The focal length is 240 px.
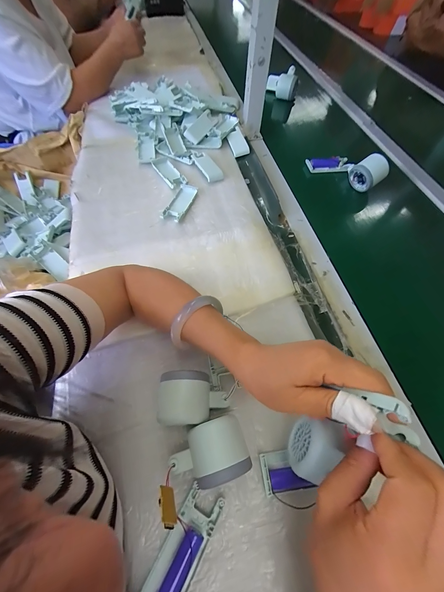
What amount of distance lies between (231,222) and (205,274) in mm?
129

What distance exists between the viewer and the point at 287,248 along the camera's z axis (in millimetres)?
442

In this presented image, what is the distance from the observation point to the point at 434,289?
1.965 feet

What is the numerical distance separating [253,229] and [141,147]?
375 mm

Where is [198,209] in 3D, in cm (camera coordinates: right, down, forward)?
(-4.6, -17.4, 48.1)

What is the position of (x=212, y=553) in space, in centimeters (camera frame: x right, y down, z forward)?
(-1.0, 25.3, 23.8)

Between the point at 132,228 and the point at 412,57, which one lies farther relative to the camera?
the point at 412,57

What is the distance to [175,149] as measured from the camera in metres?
0.56

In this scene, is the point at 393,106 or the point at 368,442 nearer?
the point at 368,442

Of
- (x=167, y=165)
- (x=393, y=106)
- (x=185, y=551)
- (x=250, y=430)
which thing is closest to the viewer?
(x=185, y=551)

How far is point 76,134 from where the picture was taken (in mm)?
656

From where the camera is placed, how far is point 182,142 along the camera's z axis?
558 millimetres

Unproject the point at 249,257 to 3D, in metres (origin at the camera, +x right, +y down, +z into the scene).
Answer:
(0.048, -0.066, 0.408)

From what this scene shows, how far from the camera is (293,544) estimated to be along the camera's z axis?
0.24 metres

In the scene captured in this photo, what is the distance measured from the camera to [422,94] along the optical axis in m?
0.84

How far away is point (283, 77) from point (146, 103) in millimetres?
439

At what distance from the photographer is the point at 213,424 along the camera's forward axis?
25.1 cm

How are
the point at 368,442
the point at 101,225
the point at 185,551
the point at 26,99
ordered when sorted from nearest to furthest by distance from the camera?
the point at 368,442, the point at 185,551, the point at 101,225, the point at 26,99

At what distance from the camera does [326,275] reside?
41.4 cm

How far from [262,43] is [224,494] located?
766 mm

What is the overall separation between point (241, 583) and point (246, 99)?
84.5 centimetres

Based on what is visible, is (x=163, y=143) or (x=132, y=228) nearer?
(x=132, y=228)

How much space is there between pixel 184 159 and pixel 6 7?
0.60m
